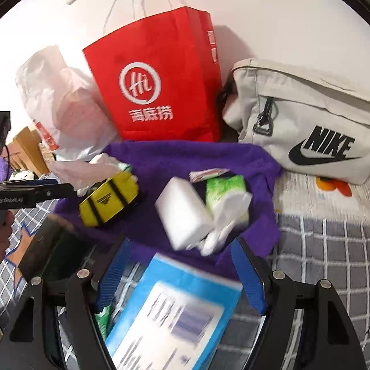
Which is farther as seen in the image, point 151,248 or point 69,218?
point 69,218

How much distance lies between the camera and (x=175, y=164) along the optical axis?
1.056ft

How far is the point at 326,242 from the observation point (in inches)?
6.76

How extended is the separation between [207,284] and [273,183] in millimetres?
166

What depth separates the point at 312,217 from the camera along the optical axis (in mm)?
202

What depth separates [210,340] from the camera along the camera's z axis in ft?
0.305

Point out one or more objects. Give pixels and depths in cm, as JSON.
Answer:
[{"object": "sponge block", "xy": [183, 210], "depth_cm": 19.3}, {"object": "light blue packet", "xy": [178, 310], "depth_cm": 11.4}, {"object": "pale Nike bag", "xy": [314, 119], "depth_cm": 19.1}]

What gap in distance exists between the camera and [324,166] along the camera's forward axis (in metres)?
0.219

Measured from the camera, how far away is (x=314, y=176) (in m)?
0.251

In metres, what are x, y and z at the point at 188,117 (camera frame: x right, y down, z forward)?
(0.007, -0.117, 0.290)

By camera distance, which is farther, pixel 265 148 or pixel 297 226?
pixel 265 148

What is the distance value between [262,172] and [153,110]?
217 millimetres

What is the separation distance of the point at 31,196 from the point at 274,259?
10.91 inches

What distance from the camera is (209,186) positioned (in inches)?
9.50

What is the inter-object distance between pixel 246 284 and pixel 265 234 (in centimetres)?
11.2

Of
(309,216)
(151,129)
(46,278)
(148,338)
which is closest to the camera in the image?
(148,338)

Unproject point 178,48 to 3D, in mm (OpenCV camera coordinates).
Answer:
(-8, -202, 201)

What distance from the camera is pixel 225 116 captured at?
29.0 centimetres
